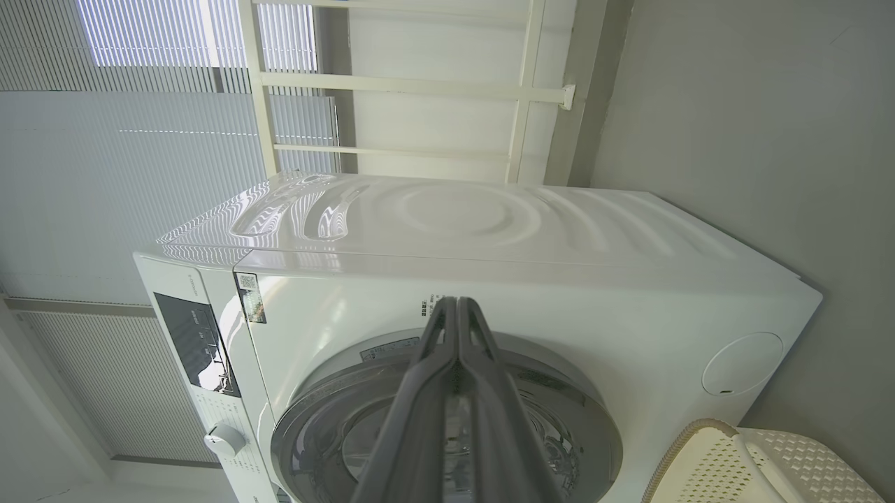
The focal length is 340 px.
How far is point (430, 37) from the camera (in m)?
1.087
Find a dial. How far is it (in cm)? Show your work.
Position in the image: (224, 439)
Endpoints: (211, 428), (238, 452)
Apparent size = √((238 − 211)² + (452 − 428)²) = 36 px
Actual size ≈ 5.3 cm
Distance from the camera = focal length × actual size / apparent size = 340 × 5.3 / 36 = 50.1 cm
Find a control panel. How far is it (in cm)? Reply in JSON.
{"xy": [196, 341], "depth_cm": 41.3}
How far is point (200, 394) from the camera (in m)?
0.457
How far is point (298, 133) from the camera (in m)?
1.224
